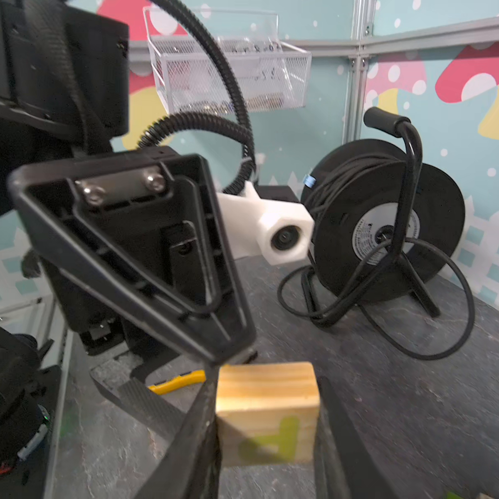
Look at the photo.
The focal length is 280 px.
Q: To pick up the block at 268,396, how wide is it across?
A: 2.9cm
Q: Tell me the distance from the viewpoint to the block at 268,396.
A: 8.0cm
